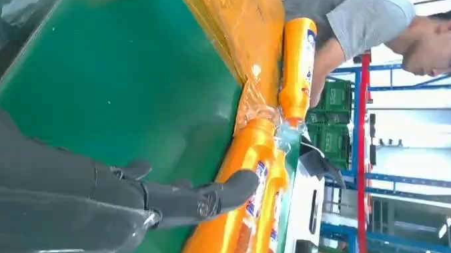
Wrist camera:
Quick check: is the bottle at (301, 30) narrow enough for fingers that open to 10 cm? Write 1 for yes and 0 for no.
1

Is the bottle positioned nearer to the camera than the label, or farther away from it? Answer with closer or farther.
farther

can you tell me if the label is down or up from the bottle in the picture?
down

Does the bottle need moving right or left to be centred horizontally in the frame?
left

